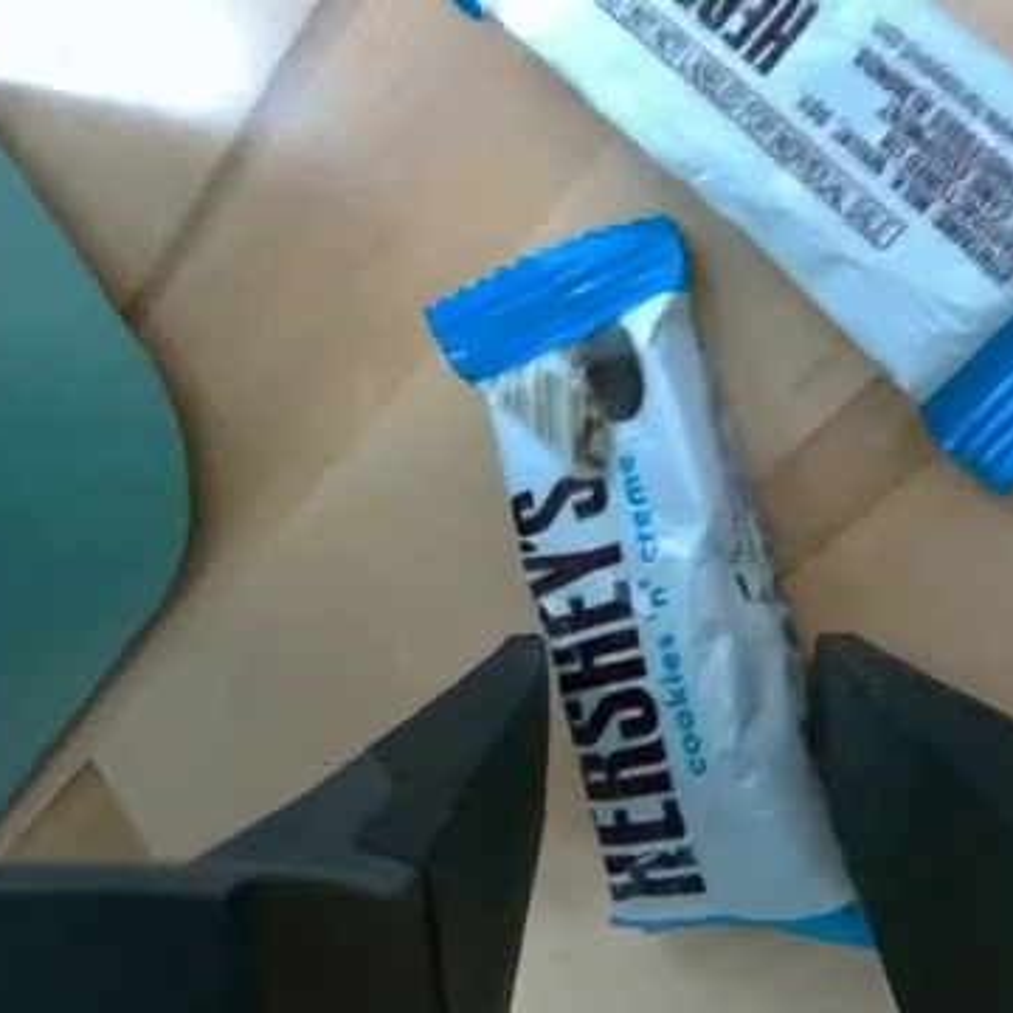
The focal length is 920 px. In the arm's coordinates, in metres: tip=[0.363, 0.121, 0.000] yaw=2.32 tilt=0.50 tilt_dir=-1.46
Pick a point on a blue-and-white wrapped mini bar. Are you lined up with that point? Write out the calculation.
Blue-and-white wrapped mini bar: at (651, 575)
Going straight down, the gripper lands at: (686, 673)
Gap right in the image ≈ -0.003 m
Gap up in the image ≈ 0.013 m
Image right, in the arm's axes = (cos(yaw), sin(yaw)) = (cos(2.32), sin(2.32)) = (-0.681, 0.732)
Image up, in the arm's axes = (-sin(yaw), cos(yaw)) = (-0.732, -0.681)
Move = gap right × image right + gap up × image up = -0.003 × (-0.681, 0.732) + 0.013 × (-0.732, -0.681) = (-0.007, -0.011) m
Target = tip + move = (0.363, 0.121) + (-0.007, -0.011) = (0.356, 0.110) m
Distance to move = √((-0.007)² + (-0.011)²) = 0.013 m
Lined up (within 0.02 m)? 0.013 < 0.02, so yes
